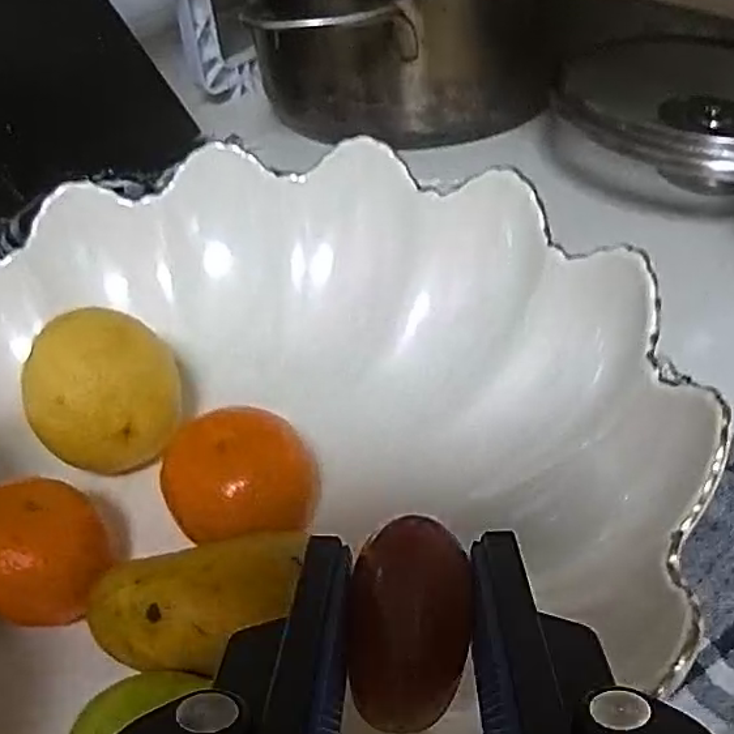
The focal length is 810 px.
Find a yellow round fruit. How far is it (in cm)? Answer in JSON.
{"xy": [102, 375], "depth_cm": 24.1}
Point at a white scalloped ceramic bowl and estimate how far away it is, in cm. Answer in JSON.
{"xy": [478, 375], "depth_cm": 27.5}
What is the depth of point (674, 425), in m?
0.20
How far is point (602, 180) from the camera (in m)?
0.41
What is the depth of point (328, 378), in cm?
29.9
